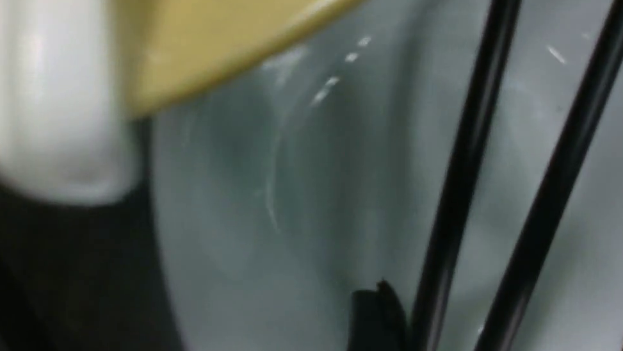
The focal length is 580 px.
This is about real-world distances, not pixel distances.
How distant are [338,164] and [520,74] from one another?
1.93 inches

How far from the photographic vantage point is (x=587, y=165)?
0.146 metres

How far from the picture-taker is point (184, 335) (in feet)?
0.540

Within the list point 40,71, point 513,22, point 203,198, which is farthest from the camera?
point 203,198

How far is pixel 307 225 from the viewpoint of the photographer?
0.156m

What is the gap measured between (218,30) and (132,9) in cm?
1.0

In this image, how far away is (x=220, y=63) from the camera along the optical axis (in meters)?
0.069

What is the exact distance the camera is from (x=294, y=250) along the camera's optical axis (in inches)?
6.23

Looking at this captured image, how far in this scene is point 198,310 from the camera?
0.532 ft

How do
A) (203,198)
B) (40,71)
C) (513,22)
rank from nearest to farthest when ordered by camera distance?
1. (40,71)
2. (513,22)
3. (203,198)

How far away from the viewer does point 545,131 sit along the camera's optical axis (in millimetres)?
145

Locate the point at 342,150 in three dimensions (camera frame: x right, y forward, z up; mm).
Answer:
(8, 149, 6)

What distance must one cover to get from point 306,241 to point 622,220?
0.262ft

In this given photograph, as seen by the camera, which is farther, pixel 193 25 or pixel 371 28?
pixel 371 28

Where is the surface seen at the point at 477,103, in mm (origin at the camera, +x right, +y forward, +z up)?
(35, 124, 15)

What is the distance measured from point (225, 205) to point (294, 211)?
0.019m

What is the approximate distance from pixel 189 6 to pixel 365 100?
81 millimetres

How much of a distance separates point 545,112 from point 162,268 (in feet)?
0.359

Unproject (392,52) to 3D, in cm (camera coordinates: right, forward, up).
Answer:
(1.9, 14.1, 3.0)

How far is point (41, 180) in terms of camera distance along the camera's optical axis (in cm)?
7.2

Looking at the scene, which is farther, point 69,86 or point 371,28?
point 371,28

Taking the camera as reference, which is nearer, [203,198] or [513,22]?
[513,22]

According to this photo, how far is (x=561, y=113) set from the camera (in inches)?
5.64
